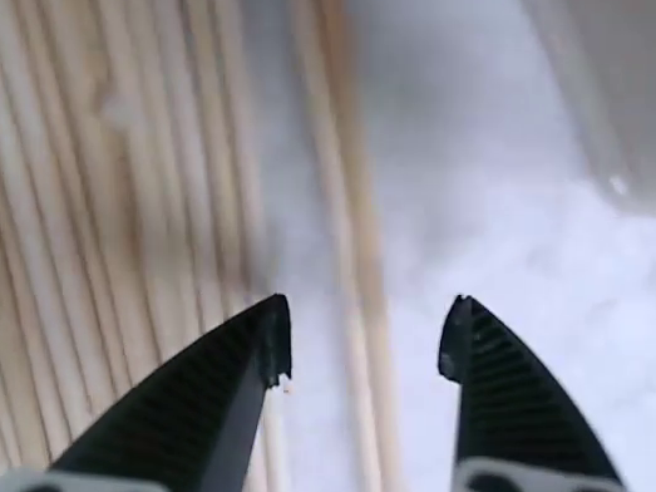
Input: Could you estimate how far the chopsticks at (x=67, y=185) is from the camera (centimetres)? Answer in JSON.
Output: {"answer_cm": 12.9}
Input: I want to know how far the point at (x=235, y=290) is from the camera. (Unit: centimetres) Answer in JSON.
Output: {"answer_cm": 14.1}
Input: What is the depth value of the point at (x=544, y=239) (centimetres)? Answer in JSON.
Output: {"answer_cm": 14.4}
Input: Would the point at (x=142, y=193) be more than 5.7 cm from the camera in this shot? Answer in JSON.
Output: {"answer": true}
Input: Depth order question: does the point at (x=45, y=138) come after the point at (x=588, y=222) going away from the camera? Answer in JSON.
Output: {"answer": false}
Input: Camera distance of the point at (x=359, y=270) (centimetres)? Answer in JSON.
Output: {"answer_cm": 14.2}
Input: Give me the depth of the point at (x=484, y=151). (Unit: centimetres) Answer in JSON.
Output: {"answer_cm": 13.7}
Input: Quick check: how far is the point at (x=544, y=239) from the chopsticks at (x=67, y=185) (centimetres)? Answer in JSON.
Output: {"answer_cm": 11.6}
